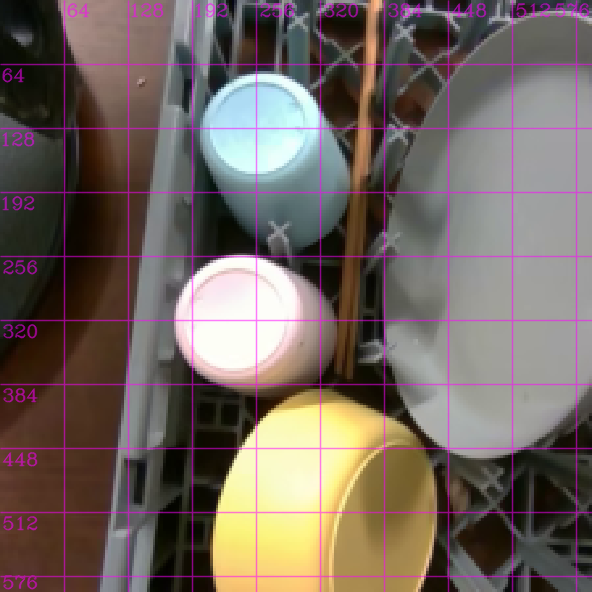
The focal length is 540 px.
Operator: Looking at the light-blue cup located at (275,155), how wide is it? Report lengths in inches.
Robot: The breadth of the light-blue cup located at (275,155) is about 2.3 inches.
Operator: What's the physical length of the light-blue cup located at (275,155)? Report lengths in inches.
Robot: The estimate for the length of the light-blue cup located at (275,155) is 3.5 inches.
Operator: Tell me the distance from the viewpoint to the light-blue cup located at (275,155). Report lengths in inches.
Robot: From where the picture was taken, the light-blue cup located at (275,155) is about 9.4 inches away.
